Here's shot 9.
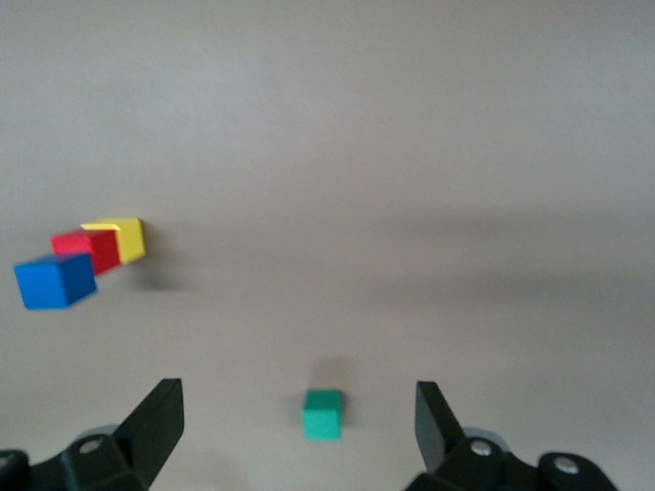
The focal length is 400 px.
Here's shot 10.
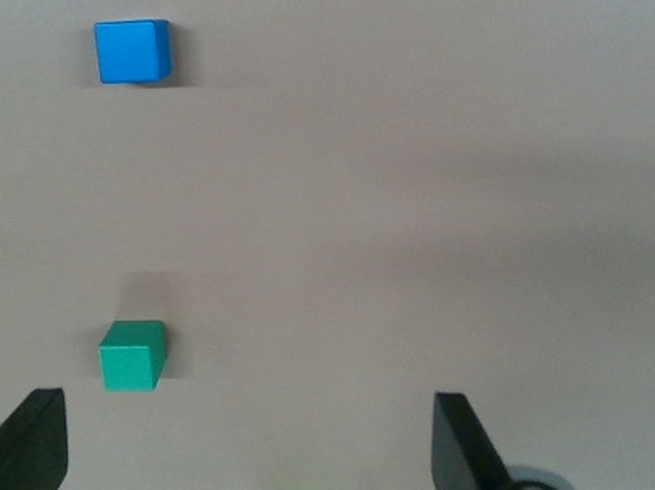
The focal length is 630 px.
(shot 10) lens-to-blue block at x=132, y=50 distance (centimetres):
51
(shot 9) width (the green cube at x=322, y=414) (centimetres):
6
